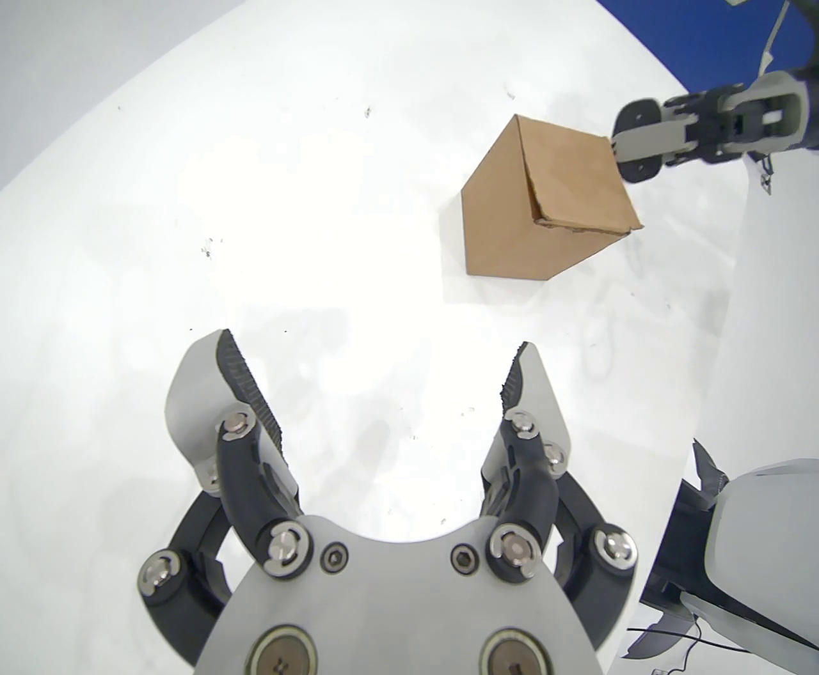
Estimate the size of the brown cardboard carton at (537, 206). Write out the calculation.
True span ≈ 11.4 cm
Edge pixels: (507, 125), (562, 270)
Apparent span = √((562 - 507)² + (270 - 125)²) = 155 px
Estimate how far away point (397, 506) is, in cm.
21.1
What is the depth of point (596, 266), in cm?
29.8
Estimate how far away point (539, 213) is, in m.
0.182
